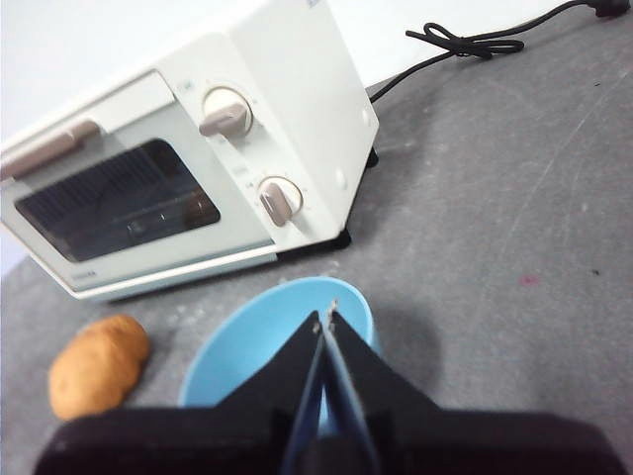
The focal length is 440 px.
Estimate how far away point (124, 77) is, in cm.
32.0
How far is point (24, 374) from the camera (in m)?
0.504
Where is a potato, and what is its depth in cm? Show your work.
Location: (97, 365)
Edges: (69, 343), (126, 396)
Apparent size = √((126 - 69)² + (396 - 343)²) = 78 px
Physical size ≈ 6.5 cm
Distance from the camera = focal length × physical size / apparent size = 440 × 6.5 / 78 = 36.7 cm
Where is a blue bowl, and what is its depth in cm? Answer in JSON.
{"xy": [259, 346], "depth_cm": 30.3}
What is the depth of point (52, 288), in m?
0.695
